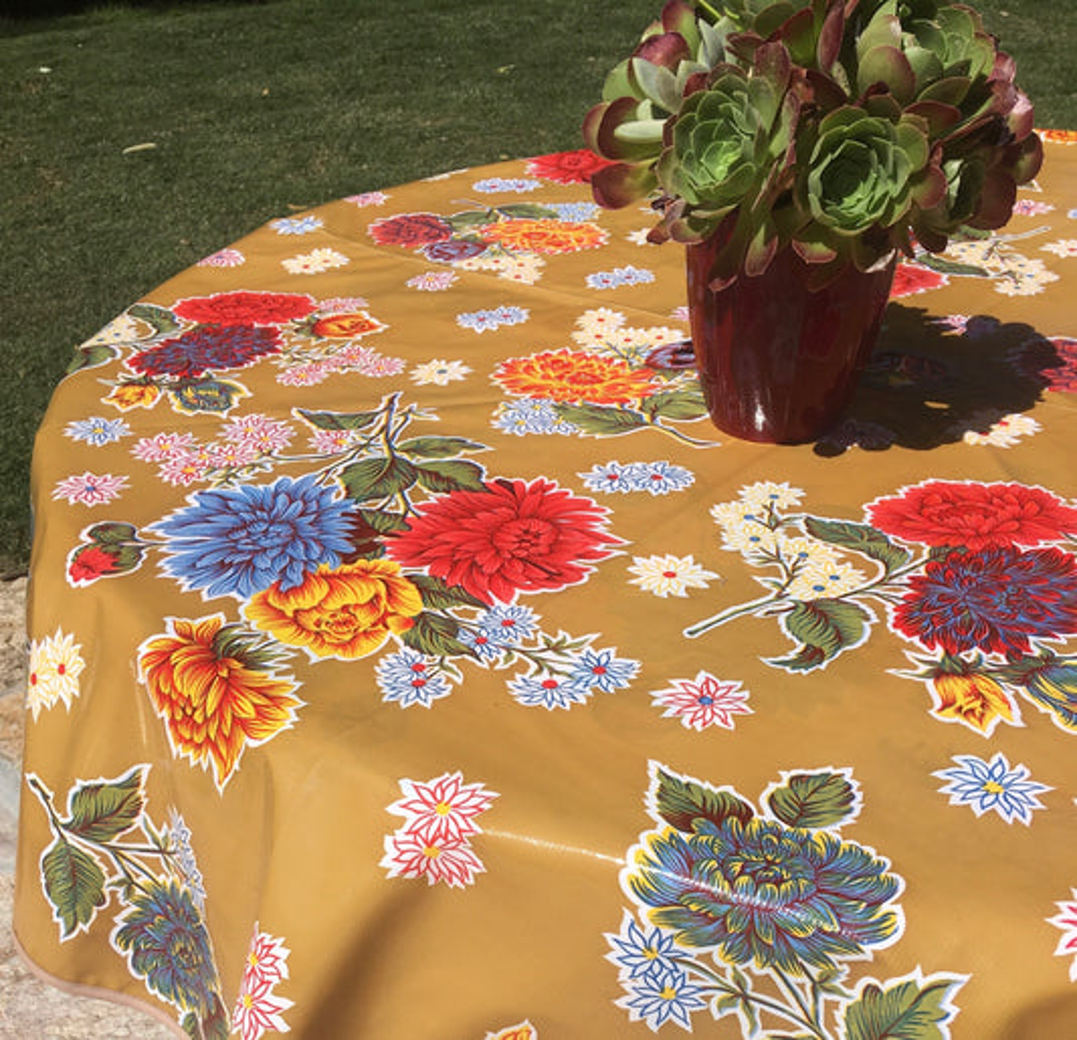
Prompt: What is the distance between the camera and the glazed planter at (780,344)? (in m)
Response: ~1.46 m.

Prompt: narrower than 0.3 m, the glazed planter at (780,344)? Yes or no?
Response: Yes.

